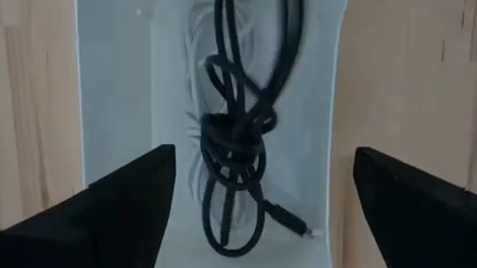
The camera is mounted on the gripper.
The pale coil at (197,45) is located 155 millimetres from the end effector's fingertips.
